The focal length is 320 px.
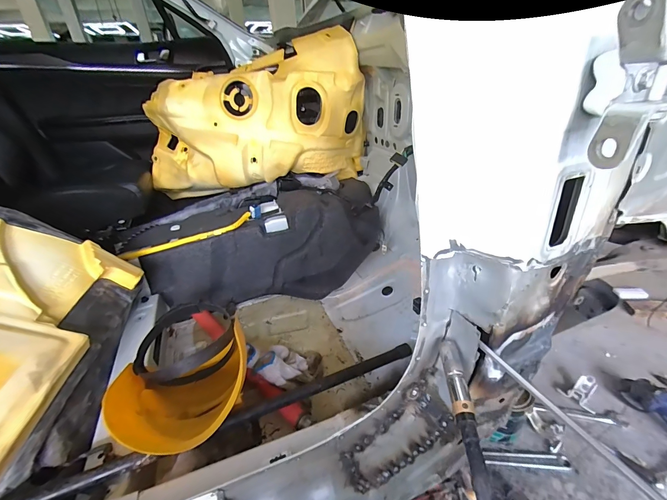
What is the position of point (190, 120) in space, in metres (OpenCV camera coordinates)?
(-0.512, -0.466, 1.154)

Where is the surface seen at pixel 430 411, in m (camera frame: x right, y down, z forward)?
(0.145, 0.241, 0.478)

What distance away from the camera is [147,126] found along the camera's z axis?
1575 millimetres

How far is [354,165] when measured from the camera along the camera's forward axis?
1.335m

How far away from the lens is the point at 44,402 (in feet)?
1.800

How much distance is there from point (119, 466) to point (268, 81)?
1.095 meters

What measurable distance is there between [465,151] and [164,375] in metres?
0.615

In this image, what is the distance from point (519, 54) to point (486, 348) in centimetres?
31.2

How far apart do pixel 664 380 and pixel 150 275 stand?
1717 millimetres

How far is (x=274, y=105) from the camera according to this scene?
1.107 m

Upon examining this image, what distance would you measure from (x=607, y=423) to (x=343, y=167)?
1.201 m

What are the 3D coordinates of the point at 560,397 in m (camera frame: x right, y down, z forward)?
(0.732, 0.478, 1.039)

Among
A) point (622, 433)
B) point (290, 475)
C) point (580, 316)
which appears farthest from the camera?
point (580, 316)

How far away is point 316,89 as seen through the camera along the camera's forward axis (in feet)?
3.518

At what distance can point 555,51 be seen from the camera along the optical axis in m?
0.259

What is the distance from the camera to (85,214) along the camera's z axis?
105.9cm

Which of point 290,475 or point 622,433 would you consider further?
point 622,433

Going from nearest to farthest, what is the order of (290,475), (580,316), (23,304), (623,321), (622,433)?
(290,475), (23,304), (622,433), (623,321), (580,316)

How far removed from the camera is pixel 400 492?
505 mm

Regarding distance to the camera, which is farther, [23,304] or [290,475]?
[23,304]

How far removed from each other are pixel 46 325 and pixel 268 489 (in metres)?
0.539

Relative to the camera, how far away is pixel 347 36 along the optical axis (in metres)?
1.026

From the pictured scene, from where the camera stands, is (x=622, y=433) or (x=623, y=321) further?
(x=623, y=321)
